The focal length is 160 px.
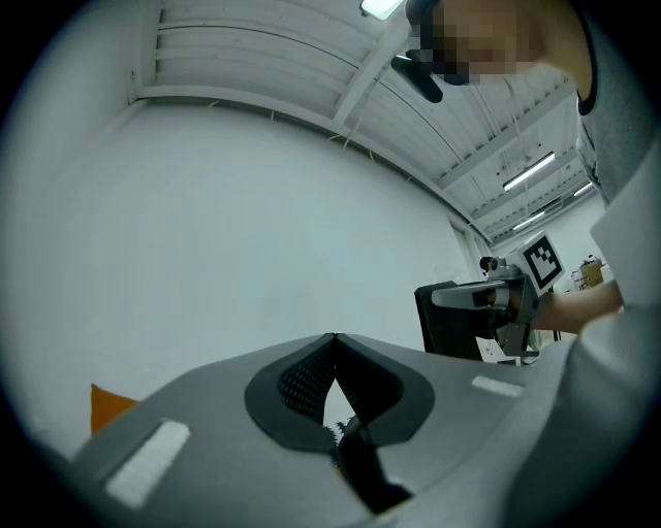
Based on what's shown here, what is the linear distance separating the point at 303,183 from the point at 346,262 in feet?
1.835

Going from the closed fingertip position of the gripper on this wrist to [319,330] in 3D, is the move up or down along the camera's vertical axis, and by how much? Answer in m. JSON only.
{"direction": "down", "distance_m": 0.233}

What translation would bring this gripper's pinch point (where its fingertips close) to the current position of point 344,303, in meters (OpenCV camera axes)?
(0.049, 0.144, 0.608)

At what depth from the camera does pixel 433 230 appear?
159.7 cm

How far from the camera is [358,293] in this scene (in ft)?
2.554

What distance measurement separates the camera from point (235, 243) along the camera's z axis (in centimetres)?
58.1

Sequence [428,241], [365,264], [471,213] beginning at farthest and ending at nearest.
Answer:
[471,213] > [428,241] > [365,264]

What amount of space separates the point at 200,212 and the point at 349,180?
3.334 ft

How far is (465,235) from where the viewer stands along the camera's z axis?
2971 mm

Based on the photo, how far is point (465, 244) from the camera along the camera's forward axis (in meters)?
2.794

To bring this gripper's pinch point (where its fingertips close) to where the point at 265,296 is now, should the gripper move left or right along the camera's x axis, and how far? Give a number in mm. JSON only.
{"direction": "left", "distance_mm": 265}

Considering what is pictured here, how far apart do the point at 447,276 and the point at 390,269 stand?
593 millimetres

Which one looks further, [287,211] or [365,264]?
[365,264]

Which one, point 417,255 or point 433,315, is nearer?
point 433,315

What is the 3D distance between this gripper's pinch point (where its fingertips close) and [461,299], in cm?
17.2

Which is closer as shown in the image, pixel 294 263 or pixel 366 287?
pixel 294 263

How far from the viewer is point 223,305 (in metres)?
0.481

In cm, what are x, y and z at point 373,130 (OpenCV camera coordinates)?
(42.9, -138.0, 131.7)

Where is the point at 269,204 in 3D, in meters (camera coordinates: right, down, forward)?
(-0.317, -0.288, 0.725)

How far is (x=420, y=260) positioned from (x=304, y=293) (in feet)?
3.382

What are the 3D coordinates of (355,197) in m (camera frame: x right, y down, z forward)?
(0.172, -0.475, 1.089)

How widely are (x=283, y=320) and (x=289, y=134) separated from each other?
1373mm

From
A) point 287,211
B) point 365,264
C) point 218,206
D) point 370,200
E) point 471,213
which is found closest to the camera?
point 218,206

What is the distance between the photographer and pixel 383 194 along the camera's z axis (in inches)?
52.10

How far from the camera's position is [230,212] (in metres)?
0.612

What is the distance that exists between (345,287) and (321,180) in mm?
724

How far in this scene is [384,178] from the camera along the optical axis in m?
1.481
